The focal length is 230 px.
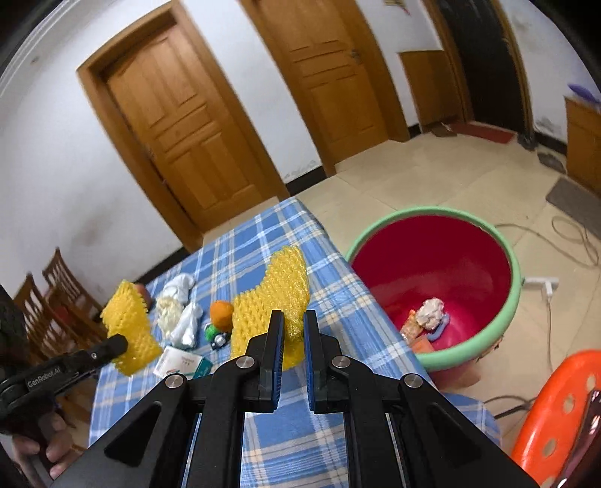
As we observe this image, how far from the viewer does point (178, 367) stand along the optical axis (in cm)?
23.9

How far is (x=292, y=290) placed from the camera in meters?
0.14

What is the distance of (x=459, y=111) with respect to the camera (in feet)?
5.75

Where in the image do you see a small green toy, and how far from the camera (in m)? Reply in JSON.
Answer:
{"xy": [213, 332], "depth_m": 0.268}

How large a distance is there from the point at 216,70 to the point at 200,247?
1.48 metres

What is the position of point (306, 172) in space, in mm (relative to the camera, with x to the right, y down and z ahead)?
(87, -688, 1815)

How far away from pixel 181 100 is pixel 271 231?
5.834ft

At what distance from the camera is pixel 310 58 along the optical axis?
4.720 ft

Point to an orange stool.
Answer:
(559, 405)

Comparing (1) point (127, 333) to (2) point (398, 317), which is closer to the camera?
(1) point (127, 333)

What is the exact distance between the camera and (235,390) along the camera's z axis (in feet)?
0.20

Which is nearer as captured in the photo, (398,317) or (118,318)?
(118,318)

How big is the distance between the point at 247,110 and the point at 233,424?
5.859ft

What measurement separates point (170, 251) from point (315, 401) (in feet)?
6.77

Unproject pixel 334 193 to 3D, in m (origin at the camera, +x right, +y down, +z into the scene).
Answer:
(0.281, -0.457, 1.628)

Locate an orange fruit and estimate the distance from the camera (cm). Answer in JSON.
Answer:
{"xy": [221, 314], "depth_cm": 24.2}

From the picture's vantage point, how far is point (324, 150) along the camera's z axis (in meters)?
1.75

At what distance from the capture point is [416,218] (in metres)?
0.33

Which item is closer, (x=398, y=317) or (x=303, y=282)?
(x=303, y=282)

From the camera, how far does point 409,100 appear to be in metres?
1.66
